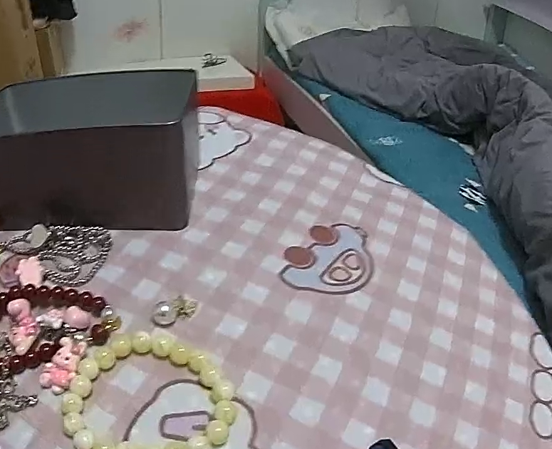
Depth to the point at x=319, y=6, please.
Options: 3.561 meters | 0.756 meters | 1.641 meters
1.641 meters
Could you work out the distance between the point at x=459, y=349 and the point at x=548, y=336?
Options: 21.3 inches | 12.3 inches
21.3 inches
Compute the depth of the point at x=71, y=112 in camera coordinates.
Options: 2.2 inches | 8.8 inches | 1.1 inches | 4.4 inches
8.8 inches
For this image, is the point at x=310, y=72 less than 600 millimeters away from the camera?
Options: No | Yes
No
